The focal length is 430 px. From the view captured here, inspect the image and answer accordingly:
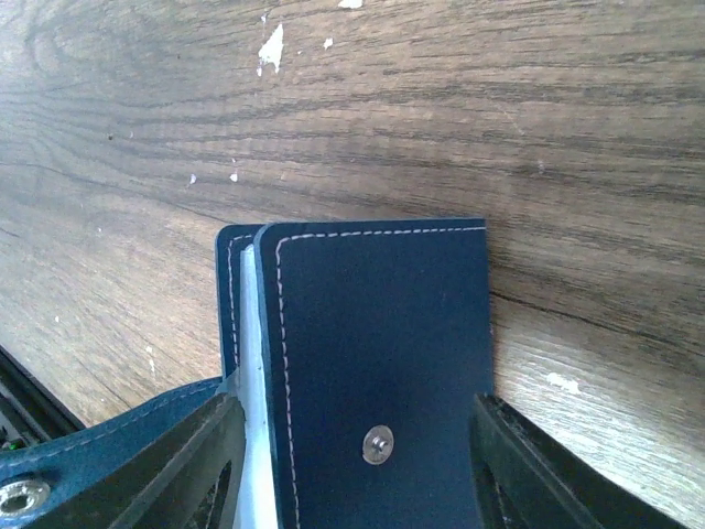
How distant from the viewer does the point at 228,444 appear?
9.0cm

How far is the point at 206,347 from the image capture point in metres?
0.224

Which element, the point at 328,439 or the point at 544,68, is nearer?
the point at 328,439

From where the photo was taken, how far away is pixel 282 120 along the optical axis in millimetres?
182

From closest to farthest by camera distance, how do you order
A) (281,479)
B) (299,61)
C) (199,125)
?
(281,479), (299,61), (199,125)

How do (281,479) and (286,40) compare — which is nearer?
(281,479)

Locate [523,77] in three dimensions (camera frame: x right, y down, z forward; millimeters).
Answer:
(50, -54, 124)

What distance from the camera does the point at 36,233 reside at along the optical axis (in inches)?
13.95

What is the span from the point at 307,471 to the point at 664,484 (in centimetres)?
9.4

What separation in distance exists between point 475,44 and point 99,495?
0.143 m

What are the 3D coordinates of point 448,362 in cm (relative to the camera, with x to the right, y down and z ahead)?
(2.6, 2.6, 11.4)

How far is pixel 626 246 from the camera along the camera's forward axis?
112 millimetres

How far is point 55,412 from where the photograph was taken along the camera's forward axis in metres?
0.354

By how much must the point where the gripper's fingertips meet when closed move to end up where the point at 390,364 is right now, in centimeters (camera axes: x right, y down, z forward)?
(0.8, -1.1, 0.5)

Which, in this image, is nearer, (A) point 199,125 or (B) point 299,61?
(B) point 299,61

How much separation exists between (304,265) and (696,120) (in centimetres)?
9.9

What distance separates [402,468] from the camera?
0.102 meters

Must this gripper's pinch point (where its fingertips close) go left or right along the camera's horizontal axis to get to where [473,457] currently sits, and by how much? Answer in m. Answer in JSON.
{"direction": "right", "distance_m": 0.026}

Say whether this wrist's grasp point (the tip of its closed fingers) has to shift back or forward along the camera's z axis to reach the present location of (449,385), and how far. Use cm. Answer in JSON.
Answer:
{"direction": "forward", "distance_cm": 1.9}

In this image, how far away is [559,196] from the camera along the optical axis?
12.0cm

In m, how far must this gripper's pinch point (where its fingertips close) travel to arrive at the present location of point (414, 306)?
0.030

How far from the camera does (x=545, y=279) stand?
0.406ft

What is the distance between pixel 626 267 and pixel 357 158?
94mm

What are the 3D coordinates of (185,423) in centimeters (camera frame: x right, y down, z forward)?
(-2.9, 2.8, 7.6)

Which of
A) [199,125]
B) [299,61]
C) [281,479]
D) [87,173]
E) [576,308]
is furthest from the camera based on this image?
[87,173]

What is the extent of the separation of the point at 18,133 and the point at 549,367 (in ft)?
1.455

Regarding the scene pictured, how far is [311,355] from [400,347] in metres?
0.025
